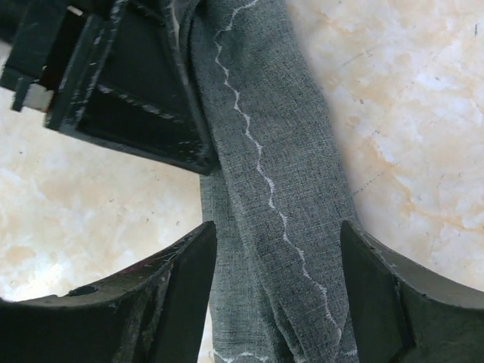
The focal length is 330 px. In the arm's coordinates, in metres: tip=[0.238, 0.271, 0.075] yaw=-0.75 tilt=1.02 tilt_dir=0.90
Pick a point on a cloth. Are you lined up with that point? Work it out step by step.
Cloth: at (276, 196)
Spot straight below the gripper: (286, 229)
Offset right in the image: about -0.006 m
Offset up in the image: about 0.019 m
Image right, in the arm's axes = (cos(yaw), sin(yaw)) = (cos(-0.75), sin(-0.75)) = (0.732, -0.682)
Image up, in the arm's axes = (-sin(yaw), cos(yaw)) = (0.682, 0.732)
Move = offset right * image right + offset up * image up = -0.006 * (0.732, -0.682) + 0.019 * (0.682, 0.732) = (0.009, 0.018) m
Goal = tip + move = (0.238, 0.271) + (0.009, 0.018) = (0.247, 0.289) m
Length of the move = sqrt(0.009^2 + 0.018^2) = 0.02012 m
Lined up (within 0.02 m)? 0.02012 >= 0.02, so no
